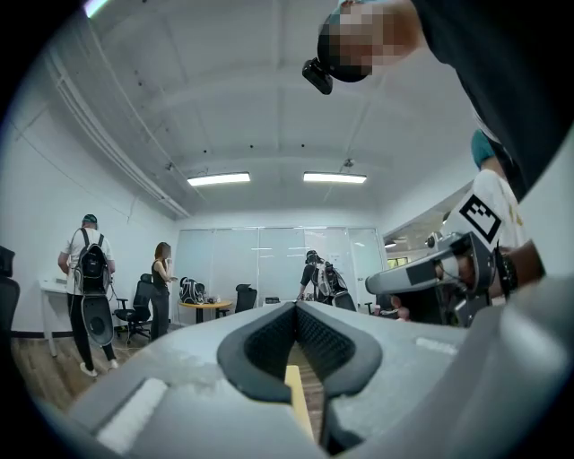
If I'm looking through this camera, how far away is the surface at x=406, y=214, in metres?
I'd say 2.420 m.
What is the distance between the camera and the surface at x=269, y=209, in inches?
Estimated at 129.3 in.
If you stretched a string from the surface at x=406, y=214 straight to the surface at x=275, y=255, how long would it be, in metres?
3.047 m
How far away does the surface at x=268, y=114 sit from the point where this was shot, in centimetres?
It's roughly 185.4 cm from the lens.
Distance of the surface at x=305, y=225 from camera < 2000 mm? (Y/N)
N
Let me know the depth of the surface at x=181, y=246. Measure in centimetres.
The camera is 285.6 cm from the surface at x=181, y=246.
